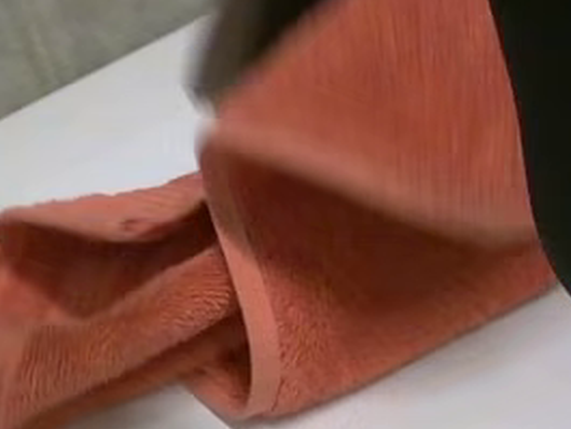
farther from viewpoint the point at (44, 173) vs the point at (130, 63)	point at (130, 63)
farther from viewpoint the point at (154, 119) vs the point at (492, 386)	point at (154, 119)
farther from viewpoint the point at (48, 195) vs the point at (149, 9)	point at (149, 9)
the point at (393, 408) depth from viewpoint (millimetres)	278
straight-line distance the point at (149, 9) to the point at (492, 386) (millimetres)	521
the point at (393, 408) → the point at (130, 63) length (millimetres)	463
